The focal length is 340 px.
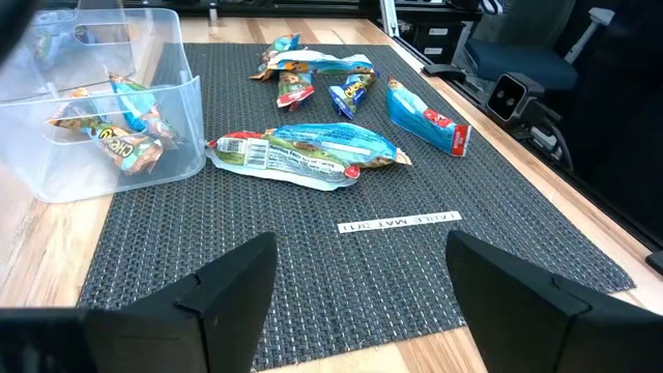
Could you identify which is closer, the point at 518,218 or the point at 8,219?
the point at 8,219

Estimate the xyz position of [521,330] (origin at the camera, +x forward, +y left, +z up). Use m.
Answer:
(0.071, -0.040, -0.030)

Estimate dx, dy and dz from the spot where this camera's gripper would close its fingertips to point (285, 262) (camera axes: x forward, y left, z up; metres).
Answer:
(0.115, 0.043, -0.030)

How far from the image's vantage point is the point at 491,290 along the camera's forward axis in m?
0.081

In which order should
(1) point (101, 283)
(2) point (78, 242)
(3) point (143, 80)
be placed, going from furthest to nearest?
(3) point (143, 80)
(2) point (78, 242)
(1) point (101, 283)

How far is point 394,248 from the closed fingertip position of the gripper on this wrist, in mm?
140

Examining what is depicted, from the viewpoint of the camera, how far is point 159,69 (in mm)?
387

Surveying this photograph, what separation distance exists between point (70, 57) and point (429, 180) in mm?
383

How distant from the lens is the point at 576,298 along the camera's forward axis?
0.207 ft

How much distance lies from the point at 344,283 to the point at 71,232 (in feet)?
0.620

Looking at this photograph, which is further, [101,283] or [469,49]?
[469,49]

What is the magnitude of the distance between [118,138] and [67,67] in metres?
0.190

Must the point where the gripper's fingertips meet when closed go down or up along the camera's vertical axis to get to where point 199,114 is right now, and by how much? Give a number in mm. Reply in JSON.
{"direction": "up", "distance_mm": 75}

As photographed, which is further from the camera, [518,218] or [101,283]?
[518,218]

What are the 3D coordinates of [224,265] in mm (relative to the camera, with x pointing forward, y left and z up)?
(79, 26, -18)

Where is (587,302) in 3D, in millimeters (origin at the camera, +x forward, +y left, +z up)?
(62, -47, -21)

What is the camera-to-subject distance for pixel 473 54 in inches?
72.72

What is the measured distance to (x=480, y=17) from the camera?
78.4cm

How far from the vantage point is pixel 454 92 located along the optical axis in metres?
0.464

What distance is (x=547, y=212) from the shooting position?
291mm

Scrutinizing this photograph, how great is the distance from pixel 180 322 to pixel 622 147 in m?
0.414

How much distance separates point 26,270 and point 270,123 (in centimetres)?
22.7

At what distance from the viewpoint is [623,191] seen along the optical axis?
0.316 metres

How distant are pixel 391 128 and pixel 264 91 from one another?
160mm

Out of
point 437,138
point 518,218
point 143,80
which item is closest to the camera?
point 518,218

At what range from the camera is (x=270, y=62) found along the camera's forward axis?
417 millimetres

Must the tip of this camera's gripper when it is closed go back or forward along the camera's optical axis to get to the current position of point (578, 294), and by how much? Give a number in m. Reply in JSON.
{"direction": "back", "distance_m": 0.045}
